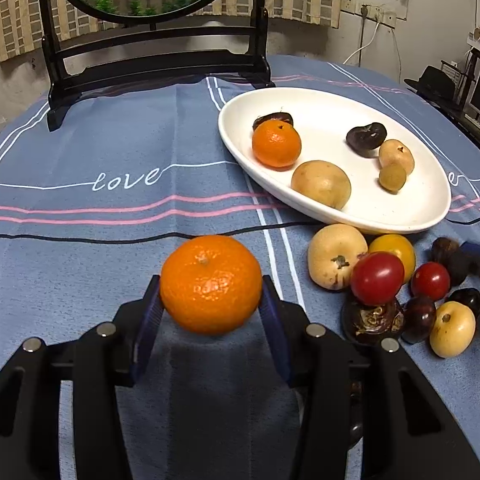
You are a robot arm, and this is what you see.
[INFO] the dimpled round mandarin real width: 4.2 centimetres
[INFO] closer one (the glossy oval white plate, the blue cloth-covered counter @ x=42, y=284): The blue cloth-covered counter
